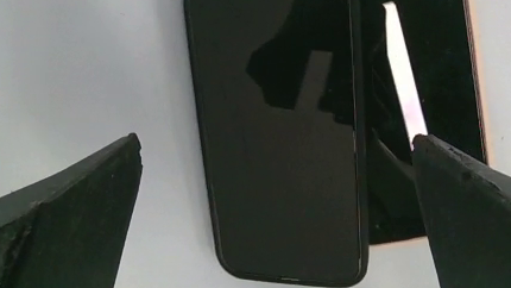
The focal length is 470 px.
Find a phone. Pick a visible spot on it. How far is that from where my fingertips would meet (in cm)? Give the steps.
Where the fingertips would meet: pixel (275, 143), depth ~ 14.9 cm
Phone: pixel (272, 30), depth ~ 20.5 cm
Forward = object depth - fingertip depth = 20.5 - 14.9 = 5.6 cm
Right of the fingertips ~ -0.2 cm
Down from the fingertips ~ -4.3 cm
Total distance = sqrt(forward**2 + right**2 + down**2) = sqrt(5.6**2 + (-0.2)**2 + (-4.3)**2) = 7.1 cm
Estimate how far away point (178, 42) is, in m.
0.21
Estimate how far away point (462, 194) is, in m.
0.11
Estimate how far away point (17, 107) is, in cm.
22.3
